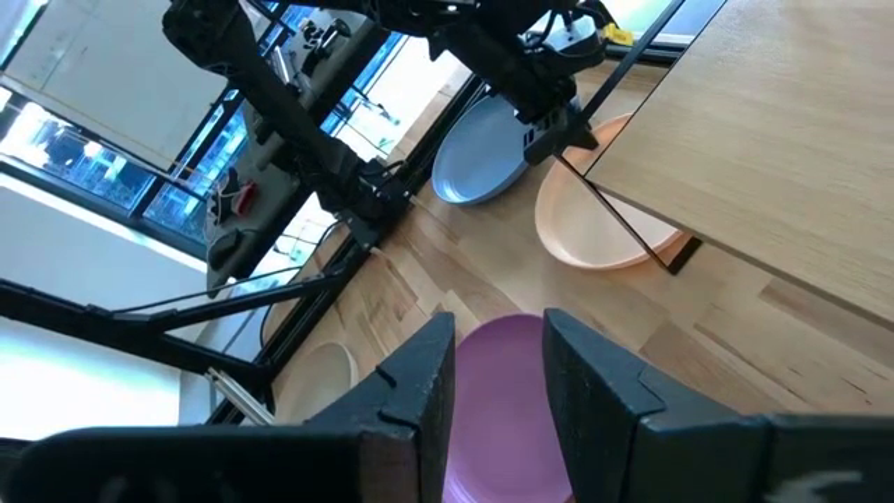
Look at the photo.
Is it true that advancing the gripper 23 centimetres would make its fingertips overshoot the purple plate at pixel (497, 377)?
nope
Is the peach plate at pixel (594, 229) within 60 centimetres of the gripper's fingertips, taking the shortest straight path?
yep
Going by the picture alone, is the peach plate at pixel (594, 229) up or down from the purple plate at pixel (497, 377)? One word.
up
